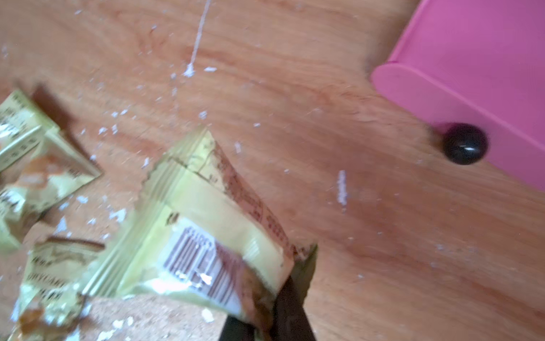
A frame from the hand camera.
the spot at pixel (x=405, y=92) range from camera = 209 mm
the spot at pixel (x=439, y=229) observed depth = 215 mm
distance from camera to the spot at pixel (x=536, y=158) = 192 mm
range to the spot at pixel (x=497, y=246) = 216 mm
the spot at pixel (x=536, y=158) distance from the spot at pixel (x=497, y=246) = 73 mm
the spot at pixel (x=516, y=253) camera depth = 216 mm
